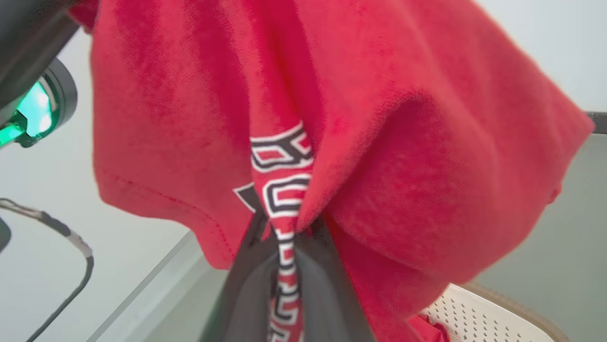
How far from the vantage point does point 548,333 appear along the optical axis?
0.336 m

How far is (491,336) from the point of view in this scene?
405 millimetres

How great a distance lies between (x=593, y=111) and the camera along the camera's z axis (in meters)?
0.616

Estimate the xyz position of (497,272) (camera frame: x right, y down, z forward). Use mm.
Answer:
(315, 166, 574)

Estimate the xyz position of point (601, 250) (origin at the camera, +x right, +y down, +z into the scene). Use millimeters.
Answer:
(452, 120, 540)

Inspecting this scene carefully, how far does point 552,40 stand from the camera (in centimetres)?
58.4

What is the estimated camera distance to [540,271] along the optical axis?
1.809 feet

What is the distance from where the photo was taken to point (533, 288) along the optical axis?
0.536m

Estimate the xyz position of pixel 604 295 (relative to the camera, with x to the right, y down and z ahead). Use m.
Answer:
(0.420, 0.175, 0.492)

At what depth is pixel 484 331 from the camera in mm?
412

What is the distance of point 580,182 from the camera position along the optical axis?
2.112 feet

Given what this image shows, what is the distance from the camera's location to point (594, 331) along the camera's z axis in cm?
46.4
